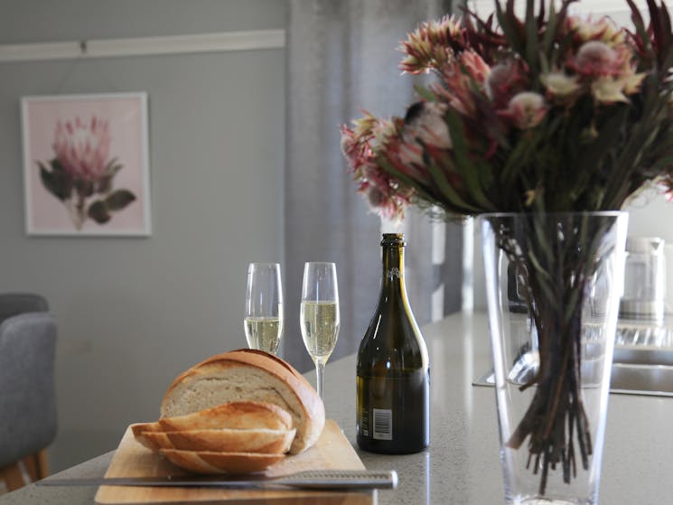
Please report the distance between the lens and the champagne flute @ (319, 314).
1.65 meters
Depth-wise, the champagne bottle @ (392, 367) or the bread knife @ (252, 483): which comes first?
The bread knife
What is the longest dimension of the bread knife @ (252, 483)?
0.39 meters
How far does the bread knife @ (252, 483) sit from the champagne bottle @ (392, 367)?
0.30 meters
